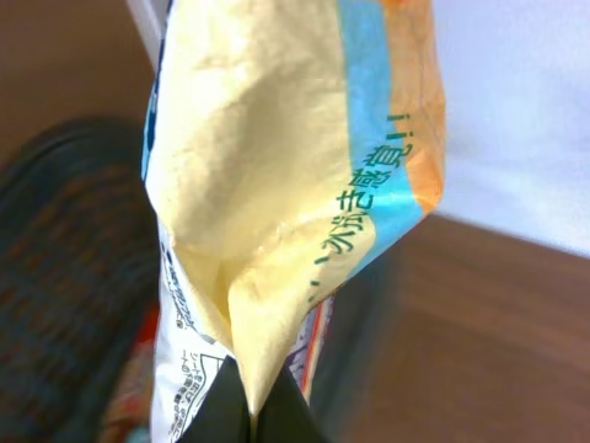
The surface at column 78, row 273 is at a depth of 374 mm.
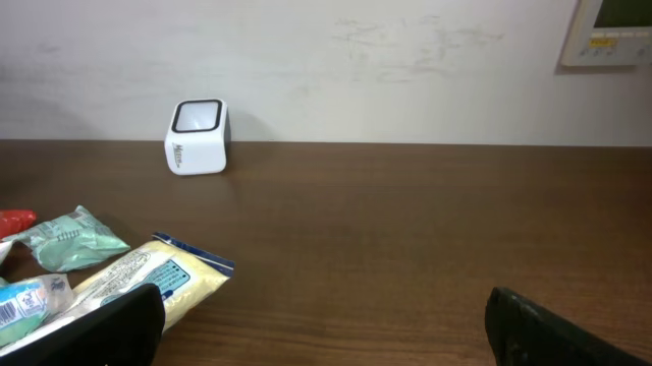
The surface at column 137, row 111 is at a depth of 629 mm.
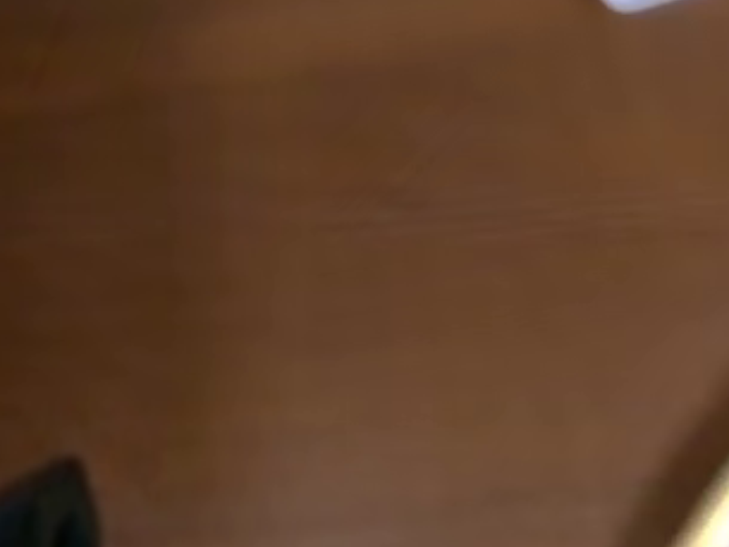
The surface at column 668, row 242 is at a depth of 349 mm.
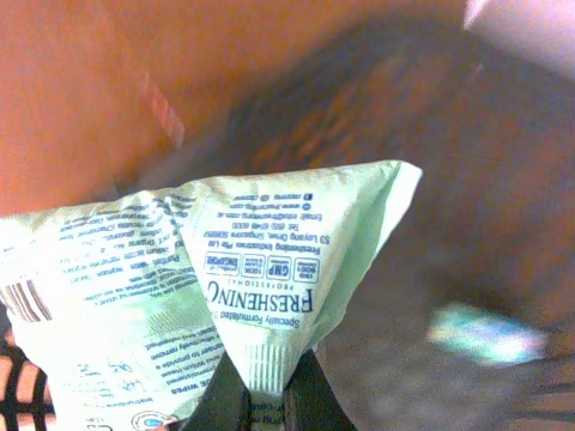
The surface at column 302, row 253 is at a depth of 79 mm.
